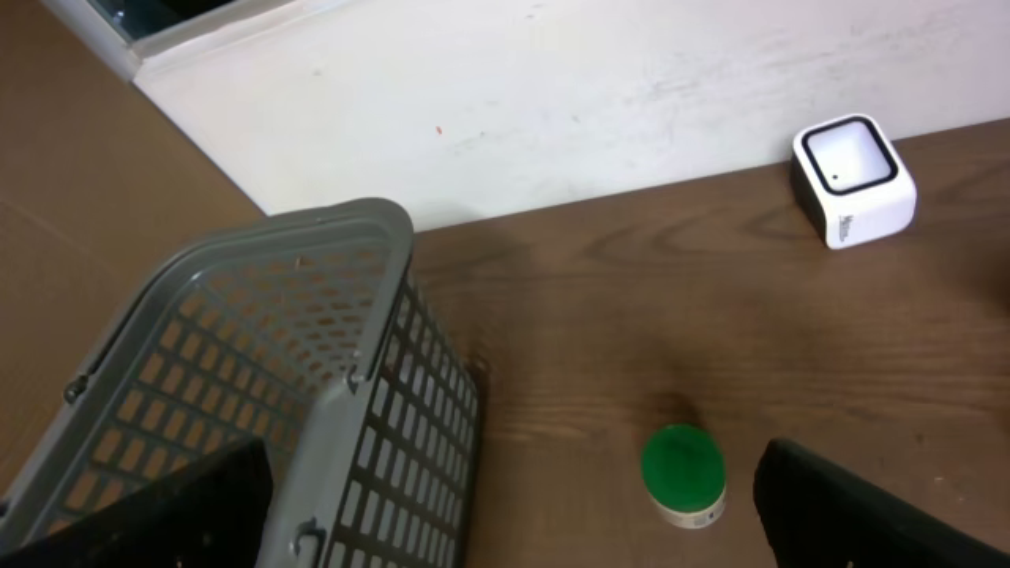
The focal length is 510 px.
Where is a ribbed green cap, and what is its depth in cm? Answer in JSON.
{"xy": [682, 458], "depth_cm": 41.4}
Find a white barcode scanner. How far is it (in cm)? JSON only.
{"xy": [854, 186], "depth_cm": 52.8}
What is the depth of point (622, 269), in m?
0.649
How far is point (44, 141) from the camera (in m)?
0.552
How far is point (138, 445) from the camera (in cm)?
44.8
